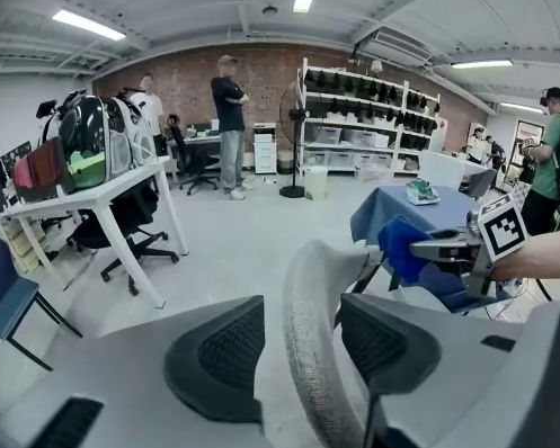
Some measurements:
Check whether the spot at pixel (145,232) lies at a greater depth than the spot at pixel (313,78).
[A] No [B] Yes
Answer: [A]
how far away is the spot at pixel (145,232) from the spot at pixel (328,150)
[A] 300 centimetres [B] 2346 centimetres [C] 1182 centimetres [D] 596 centimetres
Answer: [A]
Under 100 centimetres from the camera, the spot at pixel (188,196)?
[A] Yes [B] No
Answer: [B]
